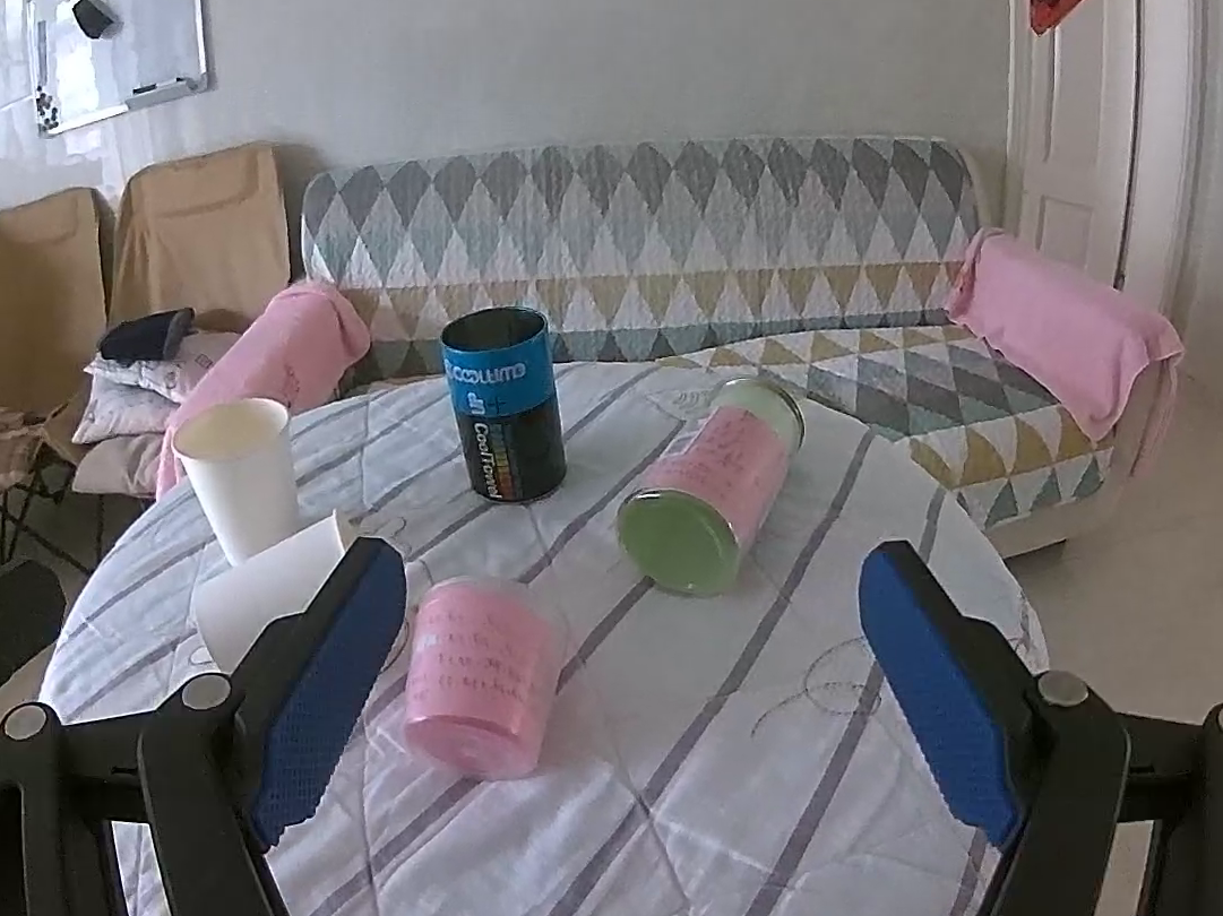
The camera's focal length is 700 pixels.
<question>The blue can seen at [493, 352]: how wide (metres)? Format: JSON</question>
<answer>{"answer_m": 0.060}</answer>
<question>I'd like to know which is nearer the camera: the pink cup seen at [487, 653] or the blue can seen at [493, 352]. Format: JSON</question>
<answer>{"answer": "pink cup"}</answer>
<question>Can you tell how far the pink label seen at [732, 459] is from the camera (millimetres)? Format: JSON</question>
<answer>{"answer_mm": 352}</answer>
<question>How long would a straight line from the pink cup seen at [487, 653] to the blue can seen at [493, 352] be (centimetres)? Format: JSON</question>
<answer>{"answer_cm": 17.8}</answer>
